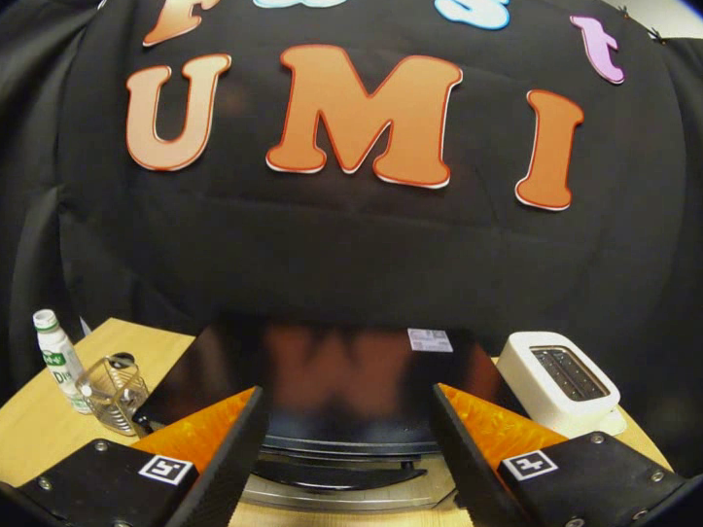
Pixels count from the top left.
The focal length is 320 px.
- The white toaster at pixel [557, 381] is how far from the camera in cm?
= 30.7
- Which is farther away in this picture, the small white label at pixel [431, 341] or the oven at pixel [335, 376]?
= small white label
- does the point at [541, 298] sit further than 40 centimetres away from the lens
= yes
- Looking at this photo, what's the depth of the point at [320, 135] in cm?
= 55.1
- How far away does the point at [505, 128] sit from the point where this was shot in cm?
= 53.6
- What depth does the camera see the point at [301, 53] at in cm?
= 49.4
